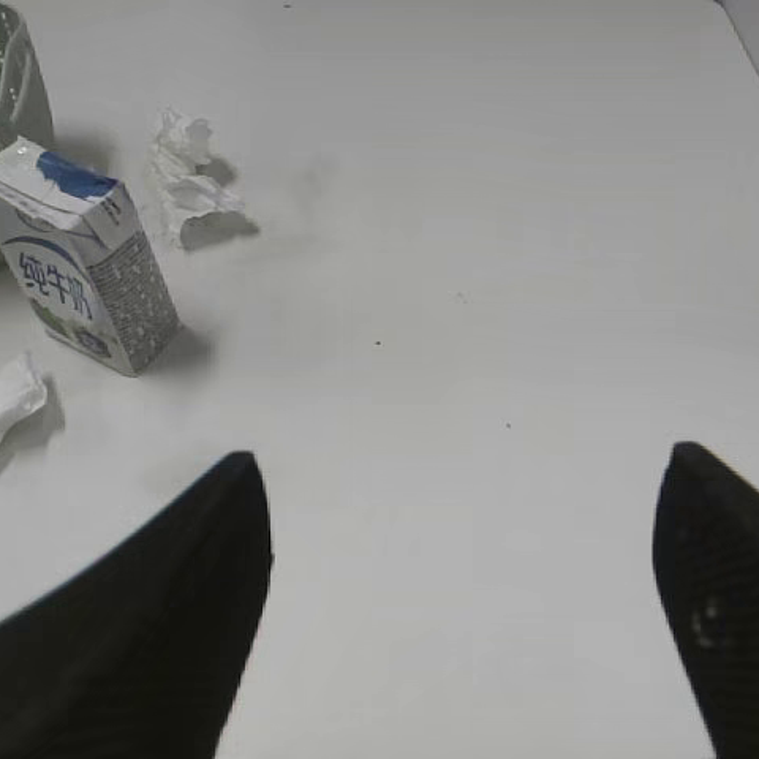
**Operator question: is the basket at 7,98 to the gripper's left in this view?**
Yes

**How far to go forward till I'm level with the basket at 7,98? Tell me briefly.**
The remaining forward travel before the fingers are even with the basket at 7,98 is 35.7cm.

